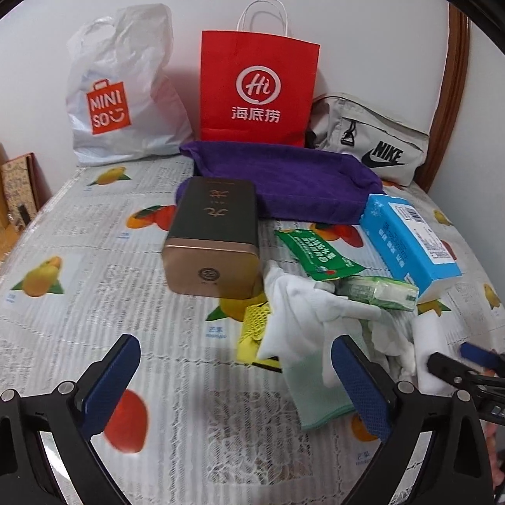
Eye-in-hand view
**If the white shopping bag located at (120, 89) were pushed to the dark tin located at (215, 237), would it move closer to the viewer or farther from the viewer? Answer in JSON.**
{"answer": "closer"}

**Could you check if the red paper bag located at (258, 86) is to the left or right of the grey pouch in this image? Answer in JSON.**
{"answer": "left"}

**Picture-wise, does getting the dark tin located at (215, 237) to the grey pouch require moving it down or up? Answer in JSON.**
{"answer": "up"}

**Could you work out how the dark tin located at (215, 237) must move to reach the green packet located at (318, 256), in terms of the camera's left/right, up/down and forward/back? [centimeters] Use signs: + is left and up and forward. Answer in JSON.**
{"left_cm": -9.9, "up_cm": -1.3, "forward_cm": 4.0}

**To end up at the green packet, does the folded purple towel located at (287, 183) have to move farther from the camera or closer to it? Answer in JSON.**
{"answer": "closer"}

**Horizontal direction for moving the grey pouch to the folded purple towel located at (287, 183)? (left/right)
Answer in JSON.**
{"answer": "left"}

